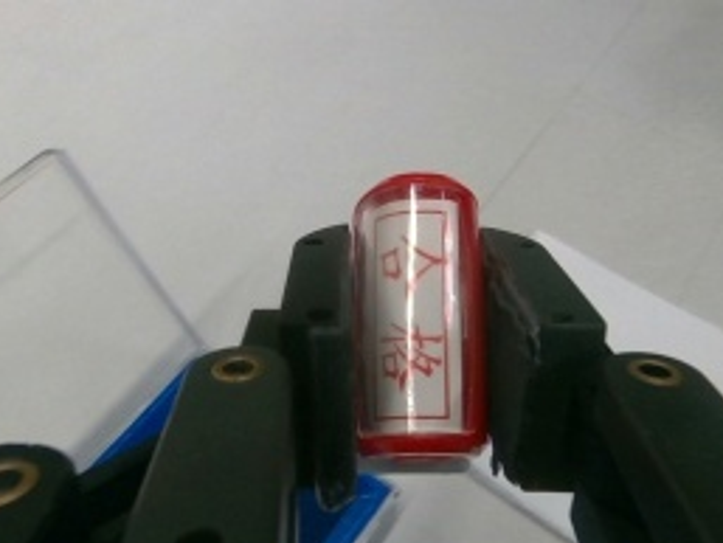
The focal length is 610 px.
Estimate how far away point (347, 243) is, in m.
0.107
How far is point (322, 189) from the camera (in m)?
0.276
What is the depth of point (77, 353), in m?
0.233
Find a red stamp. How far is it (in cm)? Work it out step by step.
Position in the image: (414, 333)
Edges: (414, 175), (420, 453)
Span in pixels = sqrt((420 - 414)^2 + (453 - 175)^2) = 278 px
Real span: about 4.7 cm
Distance from the camera = focal length * real span / span in pixels = 610 * 4.7 / 278 = 10.3 cm
